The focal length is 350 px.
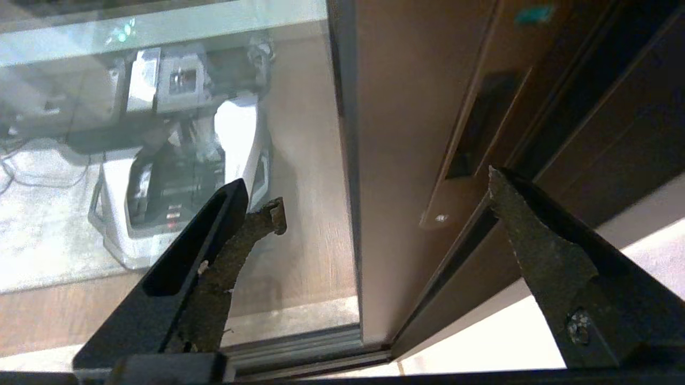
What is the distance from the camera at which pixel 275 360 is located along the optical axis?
3.654ft

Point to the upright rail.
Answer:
[406, 133]
